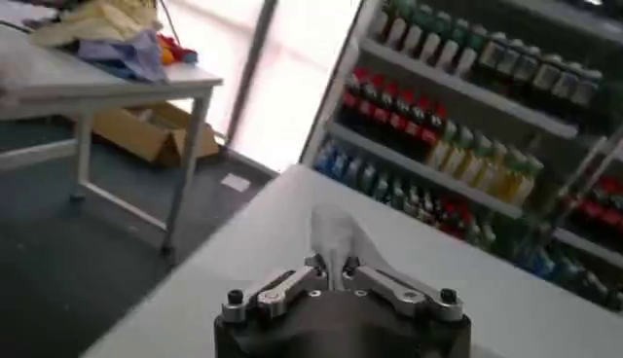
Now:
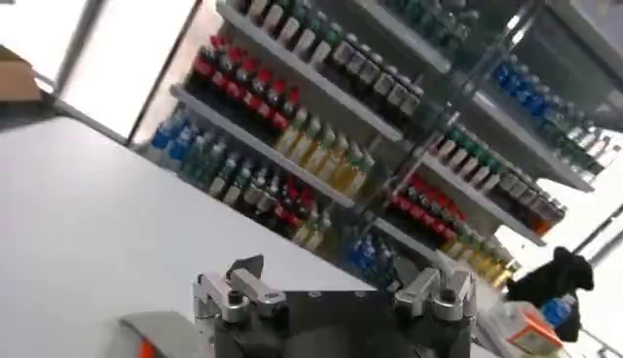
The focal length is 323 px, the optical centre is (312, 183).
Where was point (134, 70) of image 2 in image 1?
[283, 113]
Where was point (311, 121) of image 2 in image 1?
[461, 131]
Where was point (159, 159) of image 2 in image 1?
hidden
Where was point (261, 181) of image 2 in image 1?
[414, 198]
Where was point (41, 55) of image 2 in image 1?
[216, 116]
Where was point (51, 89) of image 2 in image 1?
[223, 142]
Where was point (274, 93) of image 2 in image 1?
[420, 110]
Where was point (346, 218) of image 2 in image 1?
[514, 230]
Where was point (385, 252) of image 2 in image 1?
[570, 267]
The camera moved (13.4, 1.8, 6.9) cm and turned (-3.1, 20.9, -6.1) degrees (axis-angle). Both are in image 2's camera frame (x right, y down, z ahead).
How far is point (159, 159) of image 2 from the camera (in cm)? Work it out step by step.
Match in image 1: hidden, so can't triangulate
Estimated depth: about 131.1 cm
